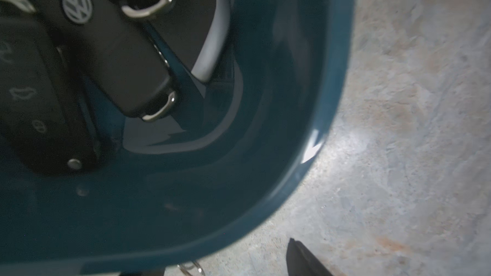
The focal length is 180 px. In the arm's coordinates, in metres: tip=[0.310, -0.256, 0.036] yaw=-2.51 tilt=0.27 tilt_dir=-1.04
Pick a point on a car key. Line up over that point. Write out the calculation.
Car key: at (25, 91)
Going straight down, the gripper lands at: (227, 222)
Offset right in the image: about -0.076 m
Offset up in the image: about 0.073 m
Image right, in the arm's axes = (cos(yaw), sin(yaw)) = (cos(-2.51), sin(-2.51)) = (-0.807, -0.590)
Image up, in the arm's axes = (-sin(yaw), cos(yaw)) = (0.590, -0.807)
Move = offset right * image right + offset up * image up = -0.076 * (-0.807, -0.590) + 0.073 * (0.590, -0.807) = (0.104, -0.014) m
Target = tip + move = (0.310, -0.256) + (0.104, -0.014) = (0.414, -0.270) m
Length of the move = sqrt(0.104^2 + (-0.014)^2) = 0.105 m
Already lined up (within 0.02 m)? 0.105 >= 0.02, so no
